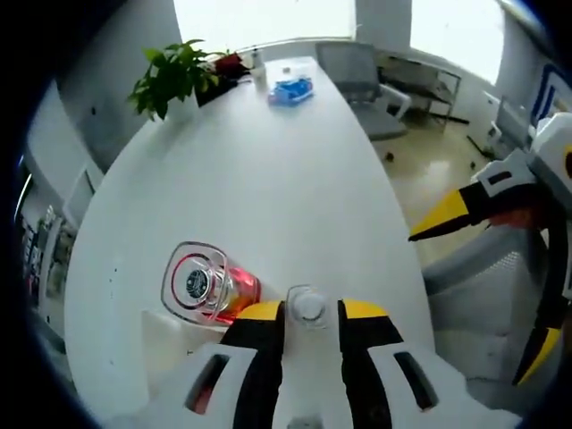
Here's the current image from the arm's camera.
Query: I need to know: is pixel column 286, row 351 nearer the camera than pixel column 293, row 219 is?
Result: yes
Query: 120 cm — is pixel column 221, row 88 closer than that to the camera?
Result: yes
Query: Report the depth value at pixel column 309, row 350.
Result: 18.3 cm
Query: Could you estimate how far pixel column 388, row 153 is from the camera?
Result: 136.5 cm
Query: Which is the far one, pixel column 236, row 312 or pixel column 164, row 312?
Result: pixel column 164, row 312
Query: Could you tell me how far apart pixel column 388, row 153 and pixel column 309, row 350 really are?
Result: 152.7 cm
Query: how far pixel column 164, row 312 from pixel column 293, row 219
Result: 26.0 cm
